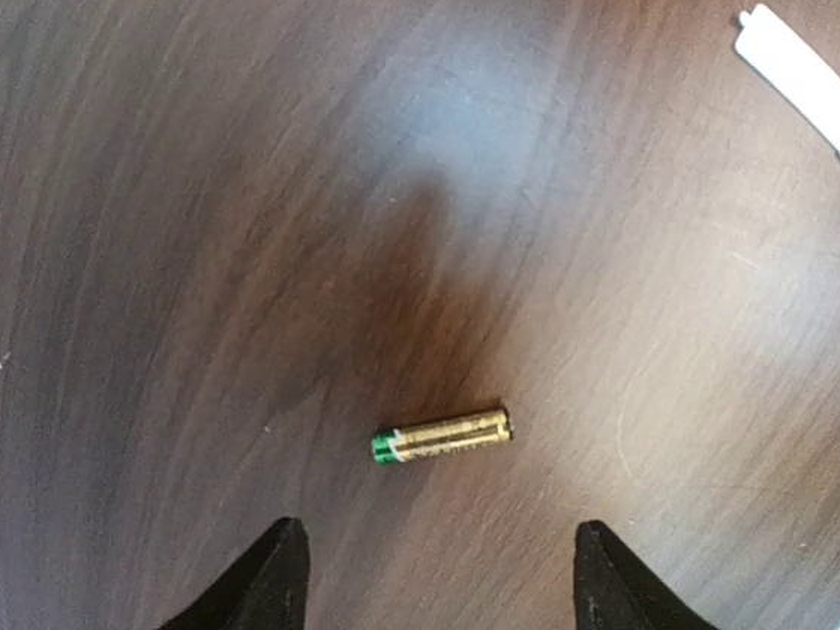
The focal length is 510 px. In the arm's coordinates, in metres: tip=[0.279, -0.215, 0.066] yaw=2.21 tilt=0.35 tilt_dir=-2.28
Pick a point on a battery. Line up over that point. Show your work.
Battery: at (483, 428)
Where the gripper would land: (454, 441)
Offset right in the picture: about 0.009 m
Offset up in the picture: about 0.004 m
Picture right, in the arm's axes = (cos(yaw), sin(yaw)) = (cos(2.21), sin(2.21)) = (-0.597, 0.803)
Picture up, in the arm's axes = (-sin(yaw), cos(yaw)) = (-0.803, -0.597)
Move = offset right * picture right + offset up * picture up = 0.009 * (-0.597, 0.803) + 0.004 * (-0.803, -0.597) = (-0.009, 0.005) m
Goal = tip + move = (0.279, -0.215) + (-0.009, 0.005) = (0.270, -0.210) m
Distance to move = sqrt((-0.009)^2 + 0.005^2) = 0.010 m
Lined up to begin with (within 0.02 m)? 0.010 < 0.02, so yes
